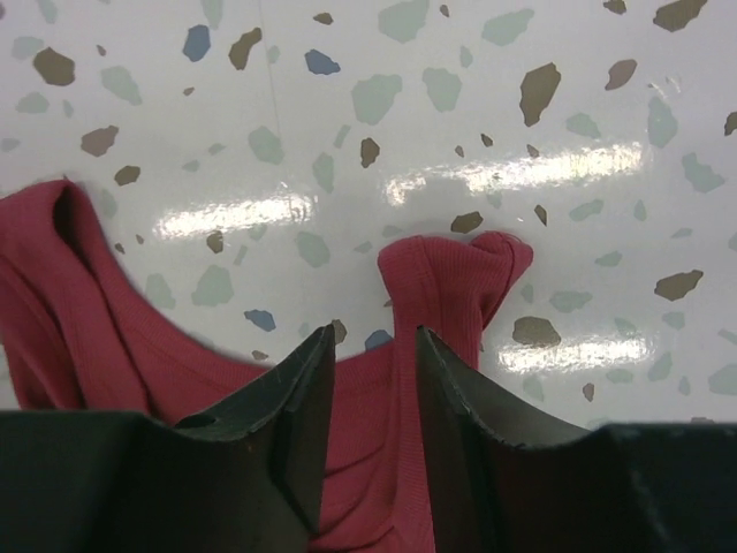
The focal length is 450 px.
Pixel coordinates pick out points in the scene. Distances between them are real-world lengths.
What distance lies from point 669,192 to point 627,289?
0.141ft

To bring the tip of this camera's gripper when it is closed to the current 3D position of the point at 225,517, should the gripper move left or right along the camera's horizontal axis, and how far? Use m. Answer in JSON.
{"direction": "left", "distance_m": 0.017}

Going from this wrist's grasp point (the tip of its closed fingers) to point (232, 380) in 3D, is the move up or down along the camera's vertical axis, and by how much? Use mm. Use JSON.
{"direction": "down", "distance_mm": 29}

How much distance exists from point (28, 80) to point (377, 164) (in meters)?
0.170

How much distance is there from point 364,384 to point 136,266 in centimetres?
12.5

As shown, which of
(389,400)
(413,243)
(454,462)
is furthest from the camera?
(389,400)

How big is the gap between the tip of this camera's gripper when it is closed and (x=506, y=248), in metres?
0.071

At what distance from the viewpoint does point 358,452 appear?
218mm

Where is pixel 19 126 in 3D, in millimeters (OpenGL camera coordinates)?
(-172, 75, -215)

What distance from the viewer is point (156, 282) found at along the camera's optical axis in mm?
219

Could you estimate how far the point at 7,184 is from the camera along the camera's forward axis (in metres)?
0.220

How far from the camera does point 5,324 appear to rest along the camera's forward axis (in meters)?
0.219

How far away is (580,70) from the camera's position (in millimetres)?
182

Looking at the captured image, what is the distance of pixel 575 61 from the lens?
181mm

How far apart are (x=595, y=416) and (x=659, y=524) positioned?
19.8 cm

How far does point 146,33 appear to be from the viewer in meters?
0.200

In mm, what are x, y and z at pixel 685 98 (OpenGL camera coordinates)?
(123, 74, -179)

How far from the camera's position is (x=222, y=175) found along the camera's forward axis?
20.7 centimetres

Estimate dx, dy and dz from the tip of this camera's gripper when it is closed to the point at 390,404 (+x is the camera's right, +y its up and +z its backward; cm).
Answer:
(0.8, -3.9, -6.3)

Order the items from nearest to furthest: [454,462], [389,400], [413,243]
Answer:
[454,462] < [413,243] < [389,400]

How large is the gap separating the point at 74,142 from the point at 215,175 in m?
0.072

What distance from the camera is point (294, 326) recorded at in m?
0.215

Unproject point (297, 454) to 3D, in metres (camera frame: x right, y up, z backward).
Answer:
(-0.014, -0.031, -0.081)

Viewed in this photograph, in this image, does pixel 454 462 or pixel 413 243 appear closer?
pixel 454 462

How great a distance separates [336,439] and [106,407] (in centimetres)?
12.1

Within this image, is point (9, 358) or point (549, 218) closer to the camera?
point (549, 218)

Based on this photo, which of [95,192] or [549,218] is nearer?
[549,218]
